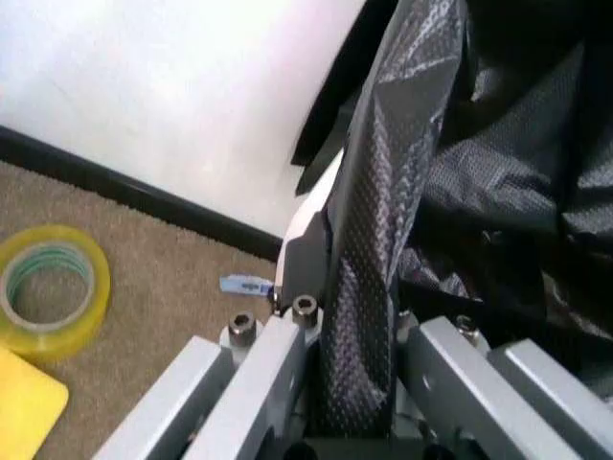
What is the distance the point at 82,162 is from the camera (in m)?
0.433

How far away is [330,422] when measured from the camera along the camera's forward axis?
3.30 inches

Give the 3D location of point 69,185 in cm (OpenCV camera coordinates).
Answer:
(-34.9, -5.3, 45.5)

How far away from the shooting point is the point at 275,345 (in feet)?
0.257

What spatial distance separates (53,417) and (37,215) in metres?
0.209

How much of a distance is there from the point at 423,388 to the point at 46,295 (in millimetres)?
480

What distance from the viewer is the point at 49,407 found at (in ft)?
1.119

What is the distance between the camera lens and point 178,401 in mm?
66

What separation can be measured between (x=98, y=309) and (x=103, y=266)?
42 mm

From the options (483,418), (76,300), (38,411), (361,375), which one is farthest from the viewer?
(76,300)

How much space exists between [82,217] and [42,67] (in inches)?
6.41

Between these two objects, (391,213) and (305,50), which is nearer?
(391,213)

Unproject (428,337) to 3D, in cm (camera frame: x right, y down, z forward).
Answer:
(3.2, 2.0, 8.0)

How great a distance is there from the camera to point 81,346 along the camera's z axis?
0.389 metres

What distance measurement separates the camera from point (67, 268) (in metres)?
0.417

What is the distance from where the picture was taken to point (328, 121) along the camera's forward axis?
35.9cm

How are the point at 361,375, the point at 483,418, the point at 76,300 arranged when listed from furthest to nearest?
1. the point at 76,300
2. the point at 361,375
3. the point at 483,418

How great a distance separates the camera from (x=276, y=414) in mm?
72

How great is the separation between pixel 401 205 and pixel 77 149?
486 millimetres

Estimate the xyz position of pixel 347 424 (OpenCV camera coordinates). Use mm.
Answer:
(11, 38, 83)

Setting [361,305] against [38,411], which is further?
[38,411]

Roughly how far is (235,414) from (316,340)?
0.110ft

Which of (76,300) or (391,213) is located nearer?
(391,213)
